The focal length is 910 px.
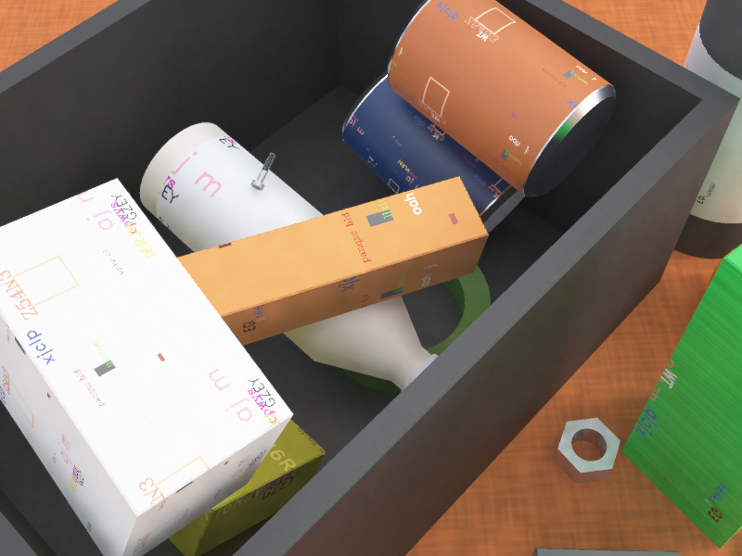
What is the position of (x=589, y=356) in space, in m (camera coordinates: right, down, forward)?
(0.138, 0.050, 0.574)

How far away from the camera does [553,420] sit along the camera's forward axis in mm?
553

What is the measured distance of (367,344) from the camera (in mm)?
498

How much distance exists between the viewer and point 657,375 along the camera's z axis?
1.865ft

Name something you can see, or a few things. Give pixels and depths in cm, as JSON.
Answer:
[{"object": "bolt", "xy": [262, 173], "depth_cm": 52.0}, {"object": "box", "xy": [340, 260], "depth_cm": 45.4}]

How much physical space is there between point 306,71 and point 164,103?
0.433 ft

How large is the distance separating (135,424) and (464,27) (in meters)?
0.28

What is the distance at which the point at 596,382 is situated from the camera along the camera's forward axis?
1.859 feet

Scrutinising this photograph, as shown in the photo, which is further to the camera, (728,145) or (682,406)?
(728,145)

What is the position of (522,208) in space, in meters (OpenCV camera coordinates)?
(0.107, -0.049, 0.641)

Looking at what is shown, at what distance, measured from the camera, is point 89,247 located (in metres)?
0.35

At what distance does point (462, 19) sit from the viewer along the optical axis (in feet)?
1.58

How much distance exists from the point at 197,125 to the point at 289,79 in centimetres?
13.4

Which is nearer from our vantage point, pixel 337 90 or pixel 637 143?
pixel 637 143

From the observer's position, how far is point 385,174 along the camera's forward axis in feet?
1.87

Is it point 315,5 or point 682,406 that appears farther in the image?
point 315,5

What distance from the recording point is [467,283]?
578 millimetres

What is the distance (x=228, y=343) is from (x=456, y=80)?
8.35 inches
